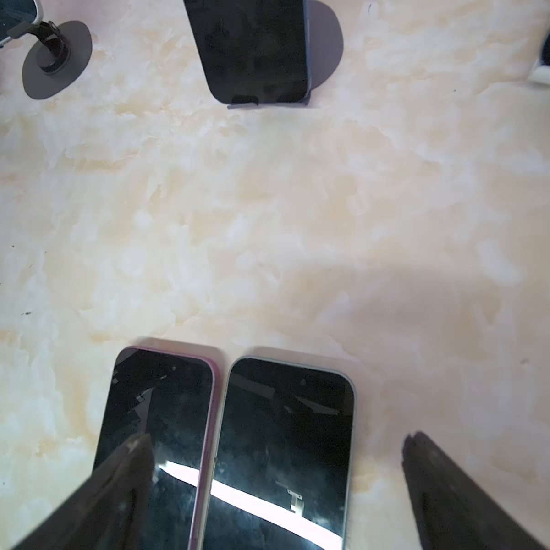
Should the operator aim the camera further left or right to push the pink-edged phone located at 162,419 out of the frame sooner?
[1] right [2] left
1

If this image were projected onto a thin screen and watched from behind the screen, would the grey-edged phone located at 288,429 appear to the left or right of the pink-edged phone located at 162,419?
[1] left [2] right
1

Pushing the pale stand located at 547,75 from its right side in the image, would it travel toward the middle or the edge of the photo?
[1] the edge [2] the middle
2

